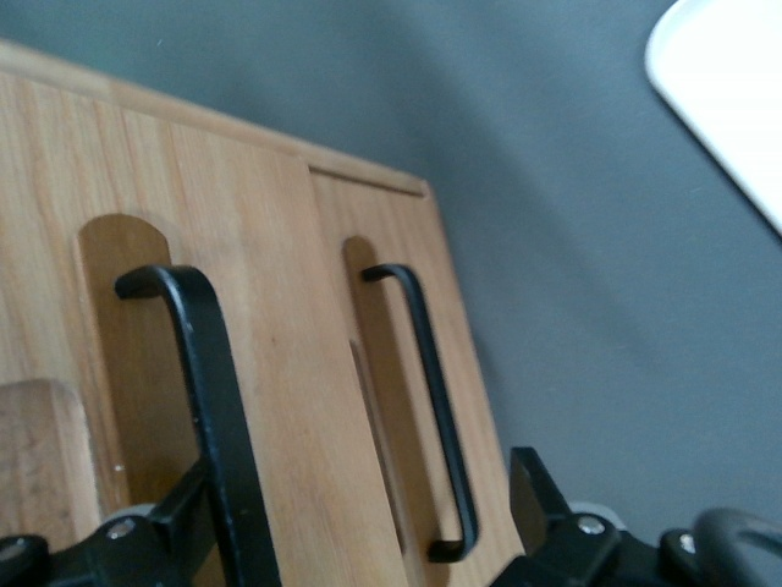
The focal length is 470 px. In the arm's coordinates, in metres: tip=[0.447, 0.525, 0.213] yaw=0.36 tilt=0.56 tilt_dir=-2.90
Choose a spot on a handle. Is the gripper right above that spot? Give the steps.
Handle: at (444, 550)
Spot straight below the gripper: (548, 346)
Offset right in the image ≈ -0.021 m
Offset up in the image ≈ -0.093 m
Image right, in the arm's axes = (cos(yaw), sin(yaw)) = (cos(0.36), sin(0.36)) = (0.936, 0.352)
Image up, in the arm's axes = (-sin(yaw), cos(yaw)) = (-0.352, 0.936)
Move = offset right × image right + offset up × image up = -0.021 × (0.936, 0.352) + (-0.093) × (-0.352, 0.936) = (0.013, -0.094) m
New position = tip + move = (0.447, 0.525) + (0.013, -0.094) = (0.460, 0.431) m
Length of the move = √(0.013² + (-0.094)²) = 0.095 m
Lined up (within 0.02 m)? 0.095 ≥ 0.02, so no
